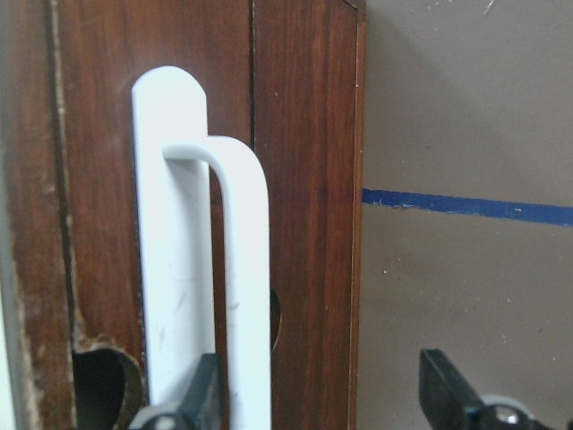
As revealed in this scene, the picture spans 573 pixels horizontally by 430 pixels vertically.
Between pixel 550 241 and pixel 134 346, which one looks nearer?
pixel 134 346

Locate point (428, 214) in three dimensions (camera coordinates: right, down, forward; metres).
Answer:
(0.084, -0.001, 0.249)

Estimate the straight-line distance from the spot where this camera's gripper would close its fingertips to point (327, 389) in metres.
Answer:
0.102

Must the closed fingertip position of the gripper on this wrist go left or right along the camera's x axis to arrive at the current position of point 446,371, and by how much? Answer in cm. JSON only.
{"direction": "right", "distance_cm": 3.8}

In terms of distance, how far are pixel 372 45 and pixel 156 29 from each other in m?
0.165

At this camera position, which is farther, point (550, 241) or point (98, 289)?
point (550, 241)

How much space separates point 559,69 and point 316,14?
0.123 meters

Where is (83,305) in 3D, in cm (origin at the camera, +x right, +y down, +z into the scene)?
(-5.6, 2.5, 11.5)

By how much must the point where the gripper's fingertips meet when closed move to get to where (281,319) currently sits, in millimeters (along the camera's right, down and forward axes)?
(-15, -7, 43)

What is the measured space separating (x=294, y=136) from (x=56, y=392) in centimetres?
13.8

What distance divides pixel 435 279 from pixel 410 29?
14.8cm

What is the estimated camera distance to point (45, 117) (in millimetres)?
103

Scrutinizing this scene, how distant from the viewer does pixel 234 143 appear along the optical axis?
0.122 metres

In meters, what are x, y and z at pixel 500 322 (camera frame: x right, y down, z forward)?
(0.119, 0.059, 0.232)

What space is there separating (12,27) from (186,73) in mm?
50

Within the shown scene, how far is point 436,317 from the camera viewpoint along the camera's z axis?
9.95 inches

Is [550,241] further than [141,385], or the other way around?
[550,241]

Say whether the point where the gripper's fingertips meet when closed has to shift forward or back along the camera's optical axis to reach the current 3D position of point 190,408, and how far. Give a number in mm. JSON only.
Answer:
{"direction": "back", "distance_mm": 46}

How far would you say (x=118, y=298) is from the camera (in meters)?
0.124

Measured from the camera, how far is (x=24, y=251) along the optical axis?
0.101m

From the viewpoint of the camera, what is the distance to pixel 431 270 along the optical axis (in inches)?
9.89

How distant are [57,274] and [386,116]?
0.206 meters

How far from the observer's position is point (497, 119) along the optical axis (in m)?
0.222

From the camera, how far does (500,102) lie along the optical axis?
8.68 inches

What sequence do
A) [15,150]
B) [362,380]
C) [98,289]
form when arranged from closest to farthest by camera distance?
[15,150] → [98,289] → [362,380]

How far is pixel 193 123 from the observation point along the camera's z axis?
137 mm

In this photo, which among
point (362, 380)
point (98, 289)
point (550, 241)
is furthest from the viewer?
point (362, 380)
